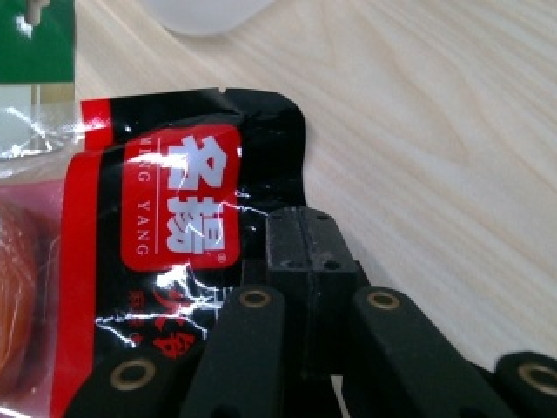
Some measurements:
Input: Compute the depth of the point at <429, 276> in camera coordinates. I need it in centimeters.
Output: 11.4
Input: Check if the point at <169, 324> is closer to camera than the point at <51, 58>. True or false?
Output: true
Input: How far is the red-and-black snack packet @ <178, 209> from where the picture was taken (centimeters)?
Output: 10.8
Input: What's the distance from my viewpoint to the point at <477, 262> (centimeters)?
Output: 11.6
Input: How much is the distance from the red-and-black snack packet @ <178, 209> to the point at <429, 276> (centimeters)?
Output: 7.6
Input: Does the point at <395, 316> sit beyond the 3.2 centimetres mark from the camera? True or false?
Output: true
Input: distance camera the point at <303, 364>
I need it in centimeters.
Output: 7.5
Input: distance camera the point at <77, 333>
I need it in centimeters.
Output: 9.6
